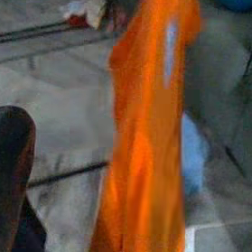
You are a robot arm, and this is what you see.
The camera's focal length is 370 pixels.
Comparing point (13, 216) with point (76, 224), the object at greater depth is point (76, 224).
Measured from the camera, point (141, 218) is 35.4 centimetres away.
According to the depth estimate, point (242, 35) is 81.8 centimetres from the camera.
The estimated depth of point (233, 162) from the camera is 103.7 centimetres.
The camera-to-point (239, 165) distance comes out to 100.2 centimetres.
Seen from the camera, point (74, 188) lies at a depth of 98.9 centimetres.
